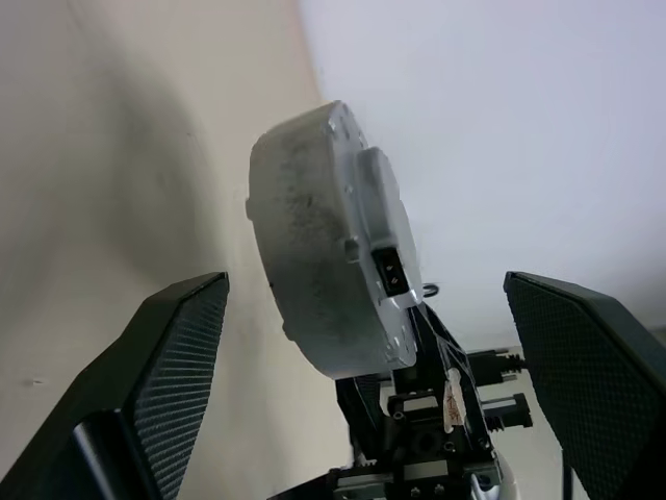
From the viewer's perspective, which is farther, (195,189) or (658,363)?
(195,189)

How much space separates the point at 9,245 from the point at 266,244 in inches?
2.49

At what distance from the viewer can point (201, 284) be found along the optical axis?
8.7 centimetres

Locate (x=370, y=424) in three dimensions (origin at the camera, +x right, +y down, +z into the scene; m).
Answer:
(0.016, 0.073, 0.173)

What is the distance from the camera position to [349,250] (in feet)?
0.30

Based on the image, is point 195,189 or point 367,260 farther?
point 195,189

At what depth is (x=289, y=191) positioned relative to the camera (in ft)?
0.31

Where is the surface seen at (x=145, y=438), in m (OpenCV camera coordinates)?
(-0.028, 0.027, 0.060)

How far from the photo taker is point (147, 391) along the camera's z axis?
60 mm

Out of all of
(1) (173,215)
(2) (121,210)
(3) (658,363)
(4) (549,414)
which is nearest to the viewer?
(3) (658,363)

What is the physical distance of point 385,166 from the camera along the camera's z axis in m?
0.11

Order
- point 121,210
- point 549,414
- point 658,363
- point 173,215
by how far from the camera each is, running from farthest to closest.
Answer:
point 173,215 → point 121,210 → point 549,414 → point 658,363

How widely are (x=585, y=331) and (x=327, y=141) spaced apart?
0.07 meters

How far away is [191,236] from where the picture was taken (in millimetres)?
191

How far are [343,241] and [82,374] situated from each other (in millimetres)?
54

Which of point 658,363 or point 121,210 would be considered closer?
point 658,363

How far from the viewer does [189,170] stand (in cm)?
19.7

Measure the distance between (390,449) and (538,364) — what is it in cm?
10.5

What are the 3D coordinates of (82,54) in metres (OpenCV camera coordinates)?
(-0.082, -0.065, 0.132)

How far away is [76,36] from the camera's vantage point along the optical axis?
130 mm

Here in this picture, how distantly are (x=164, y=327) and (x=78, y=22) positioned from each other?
0.398ft

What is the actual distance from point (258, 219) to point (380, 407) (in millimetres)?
123

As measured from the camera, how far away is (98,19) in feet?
0.47
